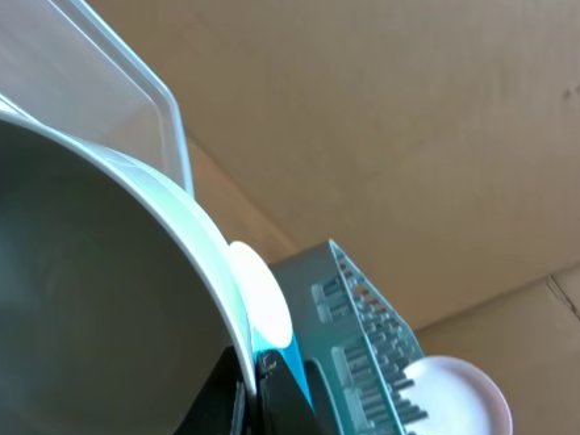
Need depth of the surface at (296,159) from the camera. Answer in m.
Roughly 0.721 m from the viewpoint.
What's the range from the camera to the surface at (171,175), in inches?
It's roughly 11.8 in from the lens.
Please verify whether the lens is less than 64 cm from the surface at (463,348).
No.
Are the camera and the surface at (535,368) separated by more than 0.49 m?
Yes.
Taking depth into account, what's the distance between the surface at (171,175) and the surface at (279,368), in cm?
24.3 cm
